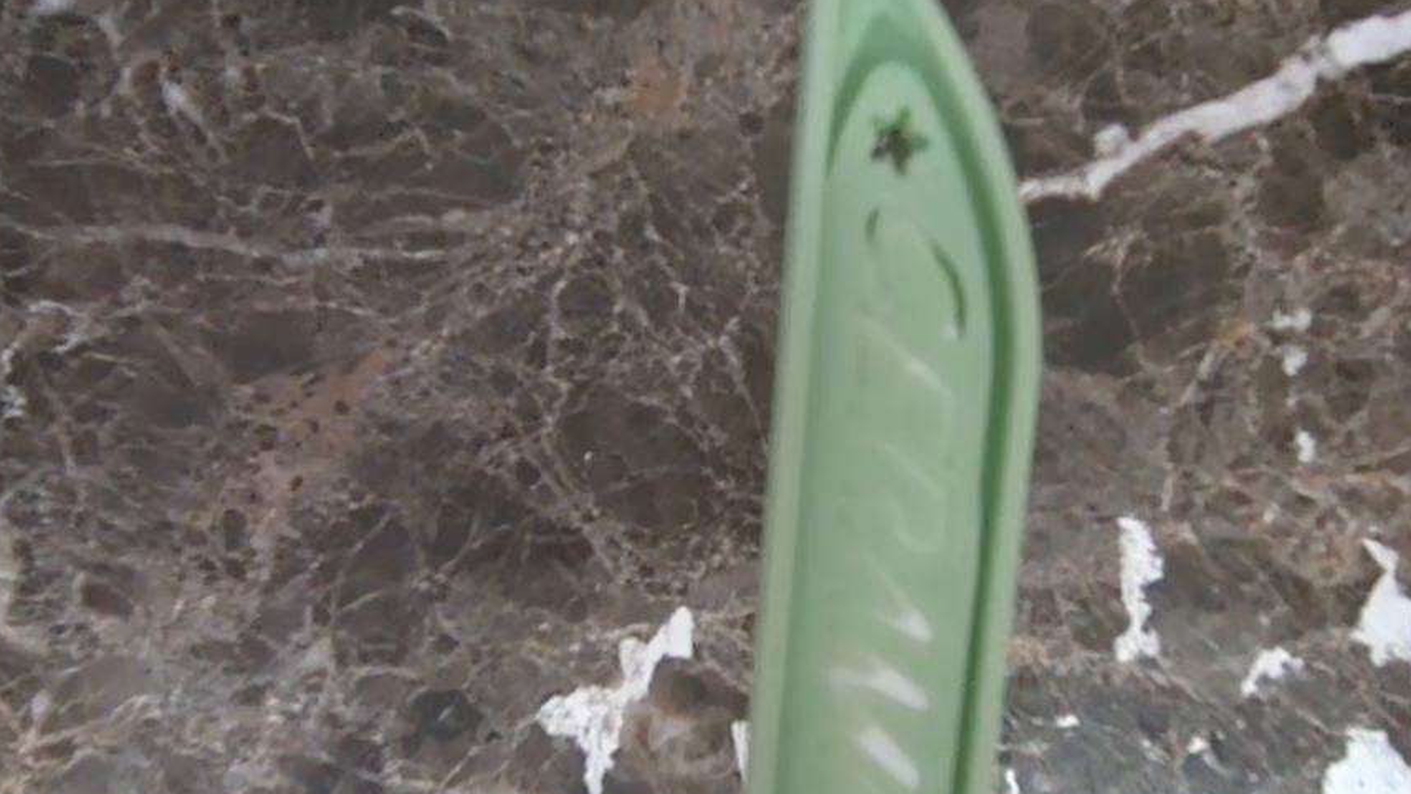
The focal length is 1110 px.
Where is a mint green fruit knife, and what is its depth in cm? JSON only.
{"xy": [897, 81], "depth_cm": 7.4}
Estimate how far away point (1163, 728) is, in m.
0.167
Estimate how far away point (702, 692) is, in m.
0.167
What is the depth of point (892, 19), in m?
0.074
